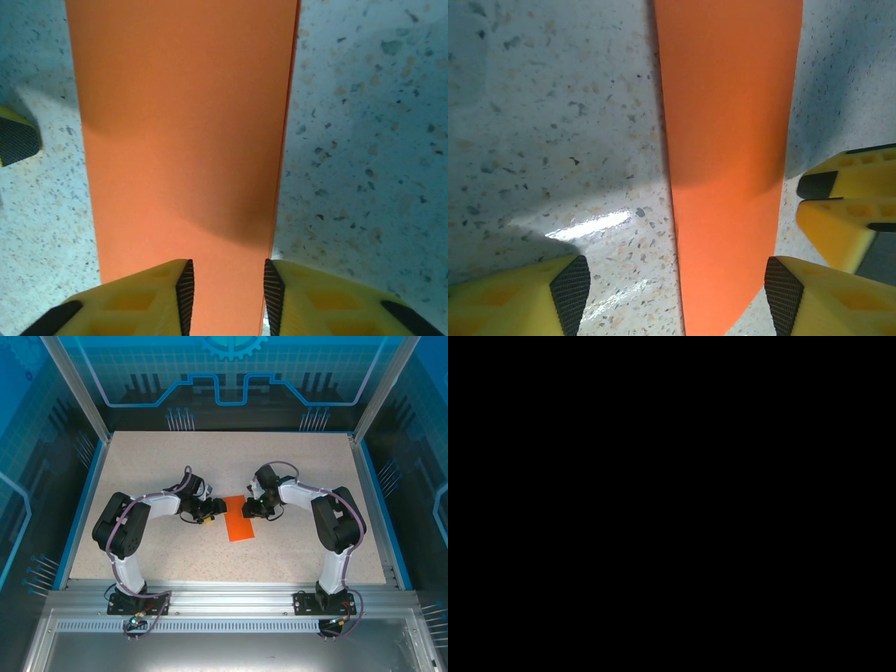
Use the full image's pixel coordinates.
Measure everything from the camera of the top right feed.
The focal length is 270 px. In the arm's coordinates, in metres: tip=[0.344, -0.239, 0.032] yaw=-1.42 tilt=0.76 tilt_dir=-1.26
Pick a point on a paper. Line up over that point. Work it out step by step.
Paper: at (728, 140)
Going straight down, the gripper lands at: (639, 240)
Error right in the image ≈ 0.051 m
Error up in the image ≈ 0.032 m
Image right, in the arm's axes = (cos(yaw), sin(yaw)) = (cos(-1.42), sin(-1.42)) = (0.150, -0.989)
Image up, in the arm's axes = (-sin(yaw), cos(yaw)) = (0.989, 0.150)
Move = error right × image right + error up × image up = 0.051 × (0.150, -0.989) + 0.032 × (0.989, 0.150) = (0.039, -0.046) m
Target = tip + move = (0.344, -0.239) + (0.039, -0.046) = (0.383, -0.285) m
Length of the move = √(0.039² + (-0.046)²) = 0.060 m
Lined up before moving (within 0.02 m)? 0.060 ≥ 0.02, so no
